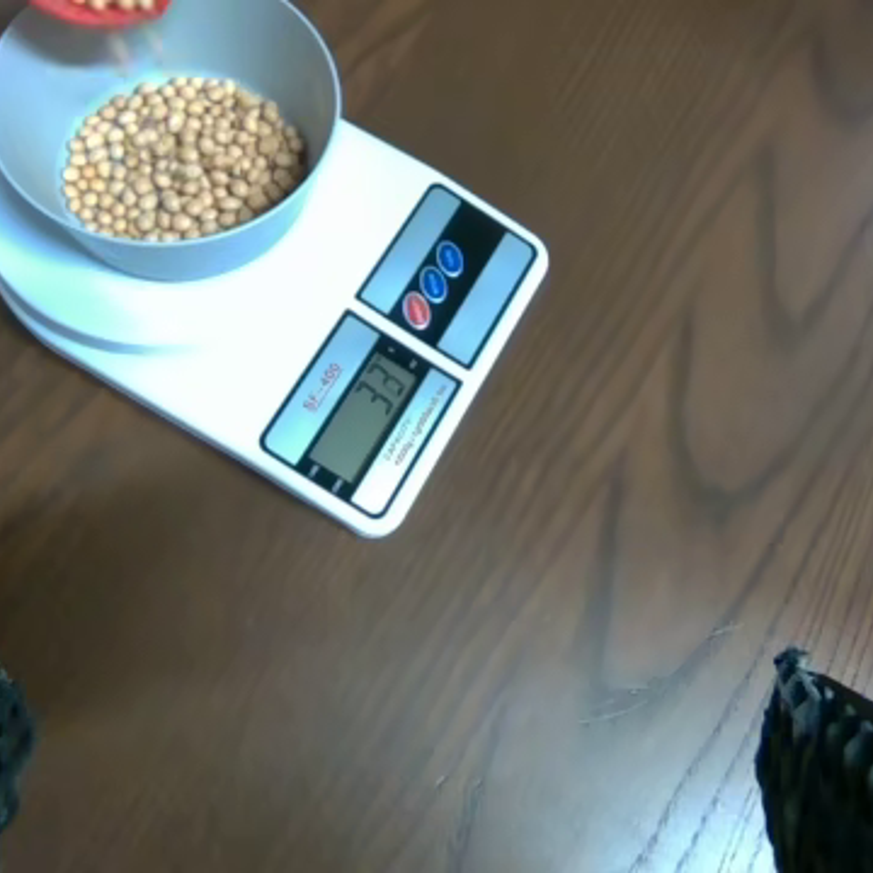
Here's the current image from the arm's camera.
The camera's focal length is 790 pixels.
<question>If the end effector travels 5 inches straight along where it's pointed, does it stop short of the bowl at pixel (246,40)? Return JSON.</question>
<answer>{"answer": true}</answer>
<question>Quick check: fingertips to the display at pixel (372,408), along the approach axis, how far? Give it in inches. Return JSON.</question>
<answer>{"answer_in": 8.4}</answer>
<question>Q: how far are the fingertips from the scale at pixel (311,355)? Give it in inches. Return JSON.</question>
<answer>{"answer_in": 9.0}</answer>
<question>To center the bowl at pixel (246,40) on the gripper's axis, what sideways and vertical motion is required? Give it in inches. Return JSON. Use signs: + is right and down.</question>
<answer>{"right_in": -2.4, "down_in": -3.0}</answer>
<question>lateral offset of the display at pixel (372,408) from the gripper fingers? Give it in inches. Return JSON. Count right as positive.</question>
<answer>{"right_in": -0.4}</answer>
